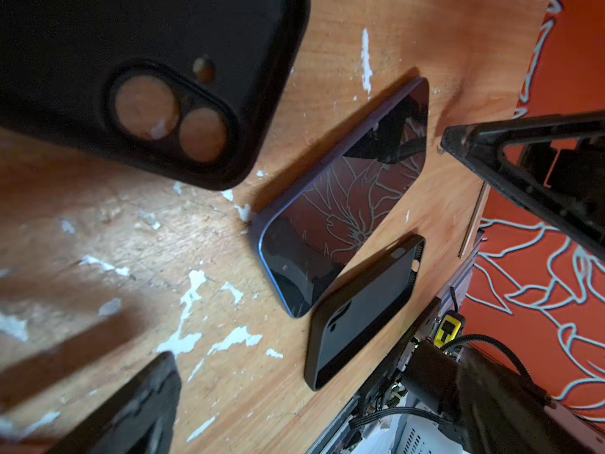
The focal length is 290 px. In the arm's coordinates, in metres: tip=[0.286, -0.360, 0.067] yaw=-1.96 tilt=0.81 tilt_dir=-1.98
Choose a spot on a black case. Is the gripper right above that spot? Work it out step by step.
Black case: pixel (32, 45)
Going straight down, the gripper lands at: (227, 287)
Error right in the image ≈ -0.034 m
Error up in the image ≈ 0.088 m
Image right, in the arm's axes = (cos(yaw), sin(yaw)) = (cos(-1.96), sin(-1.96)) = (-0.379, -0.925)
Image up, in the arm's axes = (-sin(yaw), cos(yaw)) = (0.925, -0.379)
Move = error right × image right + error up × image up = -0.034 × (-0.379, -0.925) + 0.088 × (0.925, -0.379) = (0.094, -0.002) m
Target = tip + move = (0.286, -0.360) + (0.094, -0.002) = (0.380, -0.362) m
Distance to move = √(0.094² + (-0.002)²) = 0.094 m
Lined up (within 0.02 m)? 0.094 ≥ 0.02, so no
